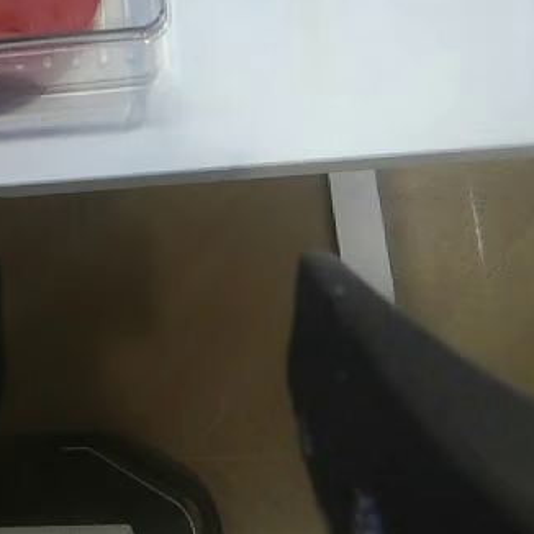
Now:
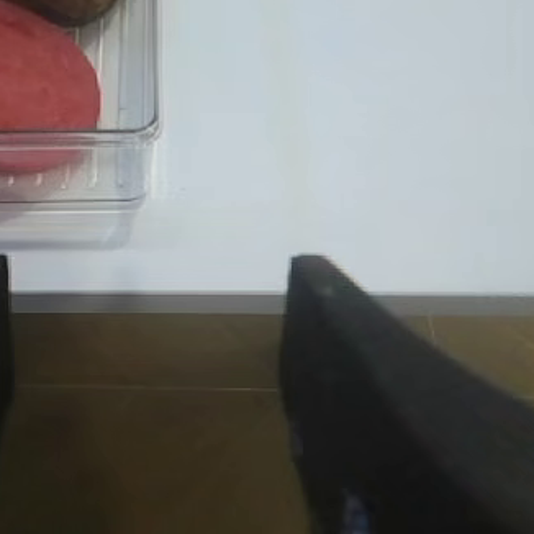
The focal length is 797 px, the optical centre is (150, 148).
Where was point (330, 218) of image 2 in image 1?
[350, 76]
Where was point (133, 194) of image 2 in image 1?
[145, 69]
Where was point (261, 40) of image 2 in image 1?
out of view
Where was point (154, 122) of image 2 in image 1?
[161, 15]
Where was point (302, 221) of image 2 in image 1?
[321, 82]
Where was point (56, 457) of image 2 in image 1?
[97, 216]
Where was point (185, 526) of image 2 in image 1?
[221, 264]
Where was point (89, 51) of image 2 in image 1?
out of view
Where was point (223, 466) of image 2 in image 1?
[252, 211]
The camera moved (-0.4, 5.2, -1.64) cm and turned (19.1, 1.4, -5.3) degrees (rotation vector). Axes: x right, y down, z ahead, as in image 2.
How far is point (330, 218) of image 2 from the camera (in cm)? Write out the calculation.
Match in image 1: (350, 76)
Lens distortion: small
Without the rotation = (350, 76) rotated by (-19.1, -1.4, 5.3) degrees = (328, 364)
Disparity in y = 364 - 218 = 146 px
Pixels from centre = 364 - 148 = 216 px
Depth = (focal length * move down - pixels from centre * move ahead) / disparity = (797 * 5.2 - 216 * (-1.64)) / 146 = (4144.4 - (-354.24)) / 146 = 4498.64 / 146 = 30.8 cm
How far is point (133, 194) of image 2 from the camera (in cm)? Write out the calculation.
Match in image 1: (145, 69)
Lens distortion: small
Without the rotation = (145, 69) rotated by (-19.1, -1.4, 5.3) degrees = (120, 337)
Disparity in y = 337 - 194 = 143 px
Pixels from centre = 337 - 148 = 189 px
Depth = (focal length * move down - pixels from centre * move ahead) / disparity = (797 * 5.2 - 189 * (-1.64)) / 143 = (4144.4 - (-309.96)) / 143 = 4454.36 / 143 = 31.1 cm
